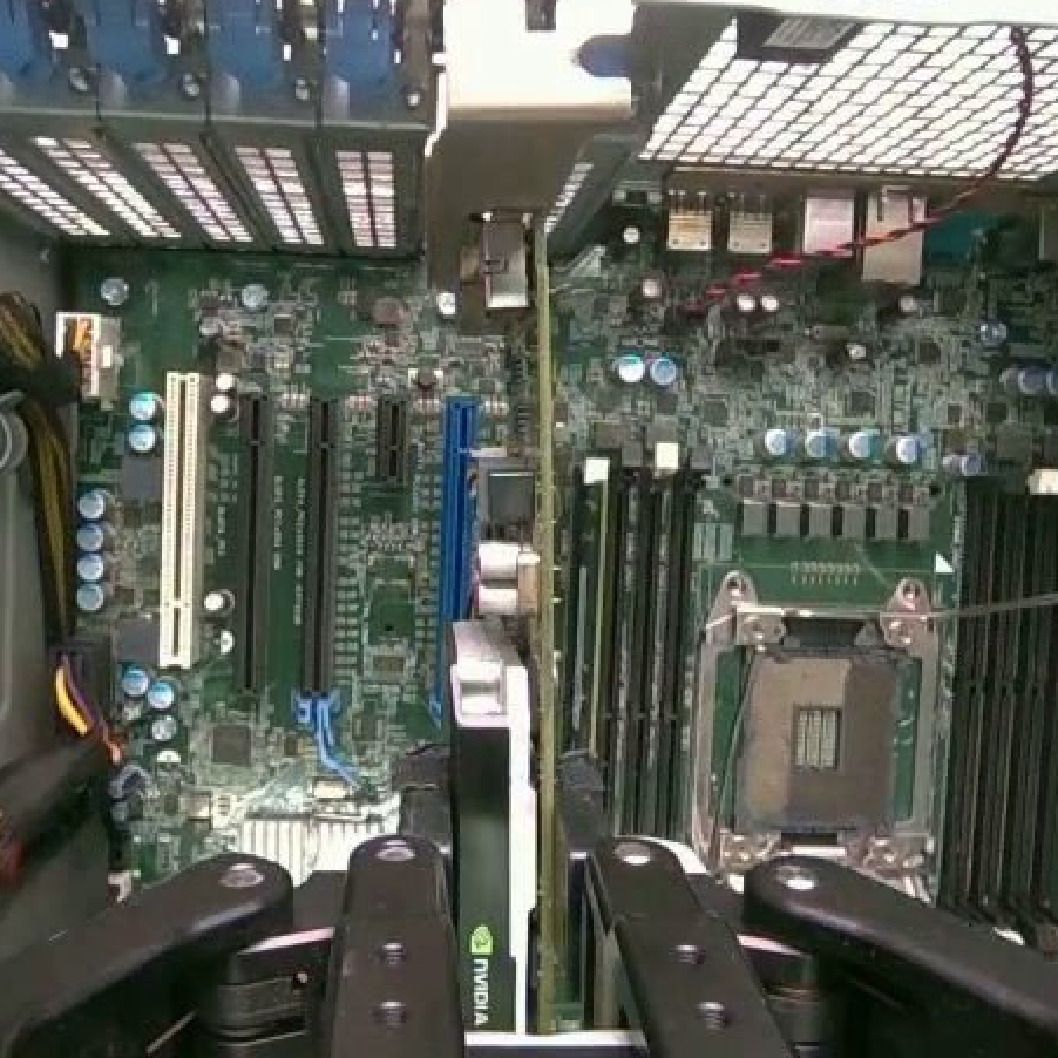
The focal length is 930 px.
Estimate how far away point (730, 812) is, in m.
0.288
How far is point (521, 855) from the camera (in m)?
0.128
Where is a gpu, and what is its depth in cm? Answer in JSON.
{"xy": [491, 862], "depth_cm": 12.7}
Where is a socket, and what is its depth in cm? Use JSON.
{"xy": [817, 742], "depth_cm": 28.8}
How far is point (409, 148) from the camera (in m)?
0.182
